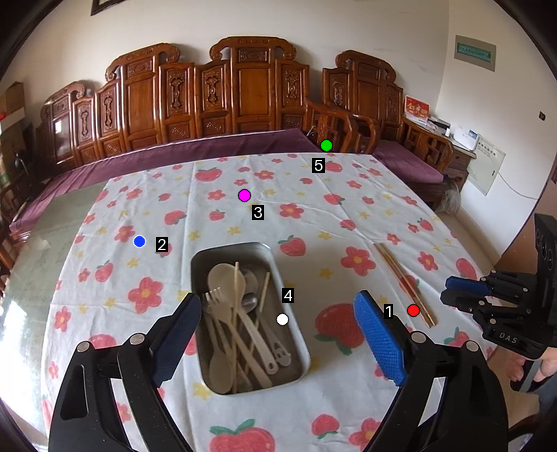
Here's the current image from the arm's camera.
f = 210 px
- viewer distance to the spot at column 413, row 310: 0.305 metres.
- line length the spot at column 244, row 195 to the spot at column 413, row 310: 0.441 metres.
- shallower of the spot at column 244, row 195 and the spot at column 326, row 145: The spot at column 244, row 195.
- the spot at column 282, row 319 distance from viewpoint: 0.294 metres.
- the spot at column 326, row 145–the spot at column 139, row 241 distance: 0.958 metres.
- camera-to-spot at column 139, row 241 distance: 0.379 metres.
